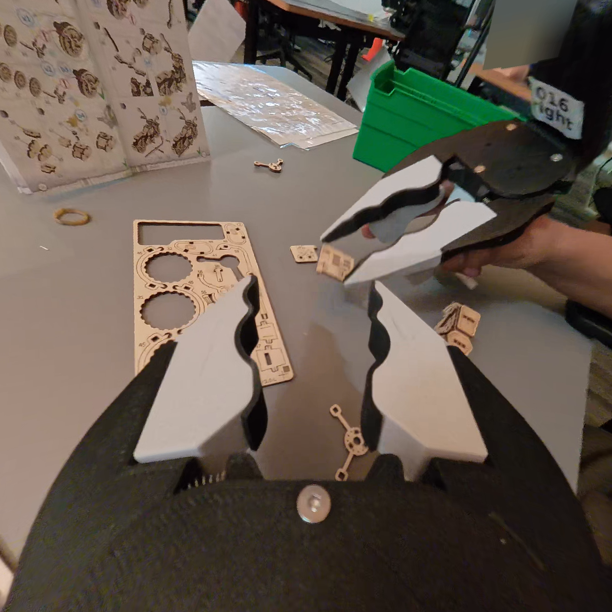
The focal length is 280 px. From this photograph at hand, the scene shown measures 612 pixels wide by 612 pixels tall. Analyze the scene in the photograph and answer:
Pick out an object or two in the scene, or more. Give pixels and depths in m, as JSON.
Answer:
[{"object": "punched-out plywood part sheet", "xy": [185, 286], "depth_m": 0.216}, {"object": "thin wooden cross-shaped link", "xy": [348, 442], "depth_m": 0.170}]

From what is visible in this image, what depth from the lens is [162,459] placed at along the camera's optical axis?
6.2cm

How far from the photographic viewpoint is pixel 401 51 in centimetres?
258.4

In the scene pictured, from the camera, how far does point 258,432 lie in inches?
2.86

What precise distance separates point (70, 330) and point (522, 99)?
5.789 ft

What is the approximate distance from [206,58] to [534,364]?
2834 mm

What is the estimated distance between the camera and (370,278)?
19.0cm

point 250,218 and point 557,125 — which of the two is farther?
point 250,218

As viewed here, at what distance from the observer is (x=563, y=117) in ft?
0.53

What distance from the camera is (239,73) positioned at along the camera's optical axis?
562mm

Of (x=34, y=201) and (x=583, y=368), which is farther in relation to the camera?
(x=583, y=368)

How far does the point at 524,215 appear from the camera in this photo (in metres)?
0.17

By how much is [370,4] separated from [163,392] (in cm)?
698.8

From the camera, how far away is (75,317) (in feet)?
0.60

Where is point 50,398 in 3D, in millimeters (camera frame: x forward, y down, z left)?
(153, 48, 132)

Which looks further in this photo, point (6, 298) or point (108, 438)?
point (6, 298)

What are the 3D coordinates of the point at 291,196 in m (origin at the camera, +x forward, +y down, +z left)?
(0.334, -0.127, 0.016)

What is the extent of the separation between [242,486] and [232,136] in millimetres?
434
